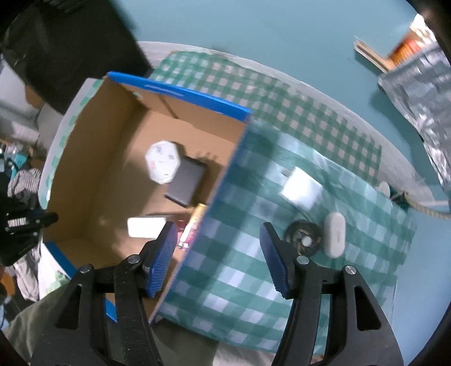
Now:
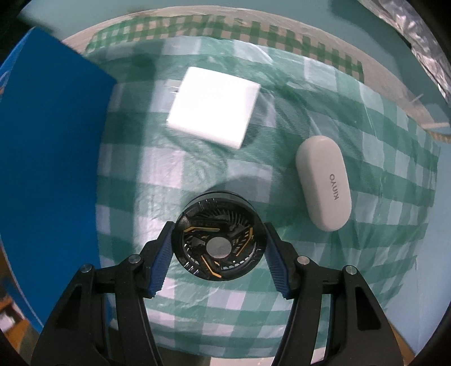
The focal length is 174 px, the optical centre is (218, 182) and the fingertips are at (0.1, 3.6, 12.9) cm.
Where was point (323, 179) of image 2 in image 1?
[334, 232]
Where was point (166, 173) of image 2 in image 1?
[265, 213]
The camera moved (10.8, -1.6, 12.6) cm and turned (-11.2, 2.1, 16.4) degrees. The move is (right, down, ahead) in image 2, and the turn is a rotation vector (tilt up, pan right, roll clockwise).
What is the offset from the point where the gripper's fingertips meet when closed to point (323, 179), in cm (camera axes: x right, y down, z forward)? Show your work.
Same point in image 1: (334, 232)
Lens distortion: too large to triangulate
Estimated depth ~ 10.4 cm
Right of the camera ~ 7.3 cm
Down from the camera ~ -0.2 cm
Offset = (right, down, depth) - fingertips = (7.3, -0.2, 10.4) - (0.1, 3.6, 12.9) = (7.2, -3.8, -2.5) cm
Between the fingers? no
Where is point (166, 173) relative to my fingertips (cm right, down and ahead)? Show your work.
Same point in image 1: (265, 213)
Lens distortion: small
Without the rotation = (265, 213) rotated by (11.2, -2.1, -16.4) degrees = (260, 166)
Parallax in x = 260 - 166 = 94 px
Pixels from centre = 260 - 218 = 42 px
Depth = (focal length * move right - pixels from centre * move ahead) / parallax = (174 * 10.8 - 42 * 12.6) / 94 = (1879.2 - 529.2) / 94 = 1350 / 94 = 14.4 cm
Right of the camera ~ -4.5 cm
Down from the camera ~ -0.7 cm
Offset = (right, down, depth) - fingertips = (-4.5, -0.7, 14.4) - (0.1, 3.6, 12.9) = (-4.6, -4.3, 1.5) cm
Between the fingers? no
